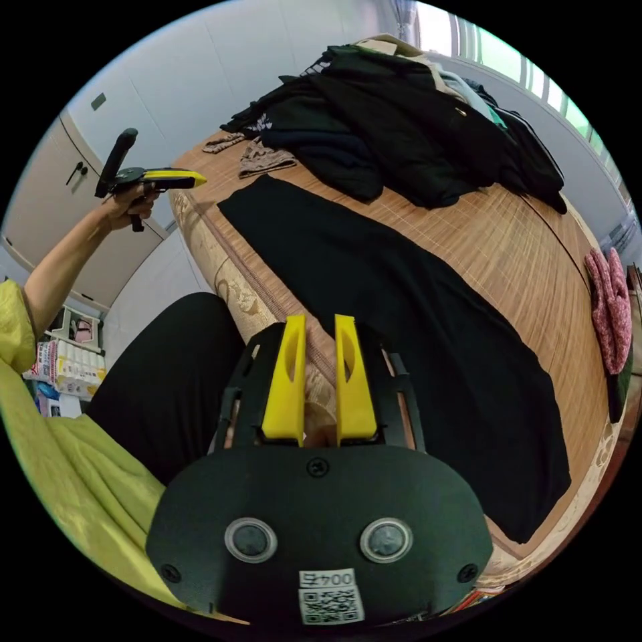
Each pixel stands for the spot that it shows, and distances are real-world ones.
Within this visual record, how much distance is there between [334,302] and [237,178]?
21.35 inches

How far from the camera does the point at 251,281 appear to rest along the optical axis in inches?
12.75

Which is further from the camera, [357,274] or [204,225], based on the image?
[204,225]

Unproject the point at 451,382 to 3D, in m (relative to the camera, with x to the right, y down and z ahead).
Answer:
(0.195, 0.084, 0.233)

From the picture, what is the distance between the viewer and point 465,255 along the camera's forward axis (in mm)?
307

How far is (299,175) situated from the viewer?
41.2 cm

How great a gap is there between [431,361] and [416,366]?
0.026 m

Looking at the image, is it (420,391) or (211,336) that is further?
(211,336)

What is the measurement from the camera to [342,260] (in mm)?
308

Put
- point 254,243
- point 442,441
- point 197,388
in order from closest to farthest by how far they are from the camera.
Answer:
point 442,441 < point 197,388 < point 254,243

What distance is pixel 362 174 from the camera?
1.143ft

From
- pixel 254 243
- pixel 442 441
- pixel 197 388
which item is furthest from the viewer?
pixel 254 243

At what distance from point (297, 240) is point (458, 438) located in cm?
43.2

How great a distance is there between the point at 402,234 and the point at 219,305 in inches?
15.74

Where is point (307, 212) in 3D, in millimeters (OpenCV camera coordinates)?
(-32, -239, 351)

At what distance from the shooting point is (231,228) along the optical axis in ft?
1.204

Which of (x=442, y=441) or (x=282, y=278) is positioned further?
(x=282, y=278)

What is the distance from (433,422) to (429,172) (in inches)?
20.50

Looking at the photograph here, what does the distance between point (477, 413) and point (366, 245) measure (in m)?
0.340

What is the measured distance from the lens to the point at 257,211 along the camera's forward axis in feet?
1.202

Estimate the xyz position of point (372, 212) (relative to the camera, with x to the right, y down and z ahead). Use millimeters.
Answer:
(108, -245, 352)

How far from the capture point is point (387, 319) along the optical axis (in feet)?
0.893

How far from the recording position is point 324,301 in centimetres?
28.7
